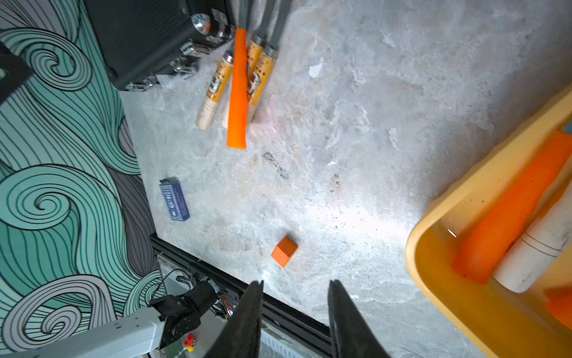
Q: If this photo were printed on thin paper and viewed from the back against a light, which side would the yellow tray at (x=505, y=321) be on, left or right?
(1) left
(2) right
A: 1
Q: Shifting the gripper to the camera's right: is that moving closer to the orange handle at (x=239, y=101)?
(1) no
(2) yes
A: 1
